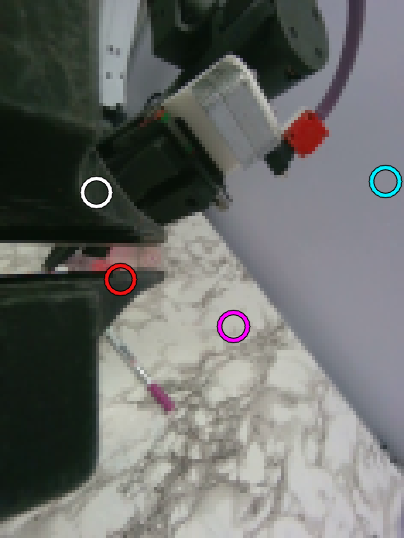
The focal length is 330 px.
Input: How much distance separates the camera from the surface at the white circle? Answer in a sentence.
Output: That's 7.4cm.
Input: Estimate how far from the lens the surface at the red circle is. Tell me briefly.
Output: Around 9.2cm.
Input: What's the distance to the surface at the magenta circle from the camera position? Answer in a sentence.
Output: It's roughly 57.6cm from the lens.
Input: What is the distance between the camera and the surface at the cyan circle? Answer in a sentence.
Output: Its depth is about 52.4cm.
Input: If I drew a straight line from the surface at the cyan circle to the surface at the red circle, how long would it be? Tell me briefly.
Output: About 55.8cm, straight-line.
